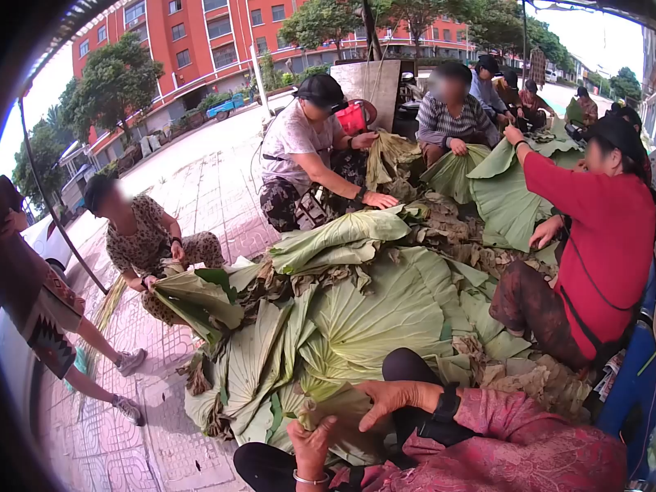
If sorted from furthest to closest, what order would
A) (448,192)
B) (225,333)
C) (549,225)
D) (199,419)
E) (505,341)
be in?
(448,192)
(225,333)
(199,419)
(505,341)
(549,225)

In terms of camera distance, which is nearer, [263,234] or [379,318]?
[379,318]

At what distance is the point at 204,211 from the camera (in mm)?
2254

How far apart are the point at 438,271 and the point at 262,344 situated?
2.206ft

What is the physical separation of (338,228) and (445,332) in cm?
49.6

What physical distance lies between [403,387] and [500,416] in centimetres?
17.1

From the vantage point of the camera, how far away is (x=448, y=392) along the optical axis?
0.32m

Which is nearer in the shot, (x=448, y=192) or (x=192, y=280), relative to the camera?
(x=192, y=280)

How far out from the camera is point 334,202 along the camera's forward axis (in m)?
1.62

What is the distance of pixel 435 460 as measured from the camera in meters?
0.23

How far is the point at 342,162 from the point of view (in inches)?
51.83

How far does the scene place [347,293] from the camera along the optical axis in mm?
831

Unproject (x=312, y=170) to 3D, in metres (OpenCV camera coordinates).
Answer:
(-0.075, -0.342, 1.108)

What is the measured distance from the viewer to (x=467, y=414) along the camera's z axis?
0.28 meters

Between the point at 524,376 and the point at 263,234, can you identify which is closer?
the point at 524,376

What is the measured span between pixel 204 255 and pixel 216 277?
0.49 metres

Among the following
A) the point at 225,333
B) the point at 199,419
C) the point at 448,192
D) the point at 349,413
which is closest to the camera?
the point at 349,413

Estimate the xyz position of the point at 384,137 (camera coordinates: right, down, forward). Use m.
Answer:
(0.249, -0.510, 1.072)

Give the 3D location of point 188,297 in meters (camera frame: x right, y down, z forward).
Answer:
(-0.551, 0.189, 0.859)

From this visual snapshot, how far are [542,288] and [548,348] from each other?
9.24 inches

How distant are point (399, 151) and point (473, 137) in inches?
27.83

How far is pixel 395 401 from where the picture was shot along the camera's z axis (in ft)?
1.06

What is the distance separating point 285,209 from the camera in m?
1.12
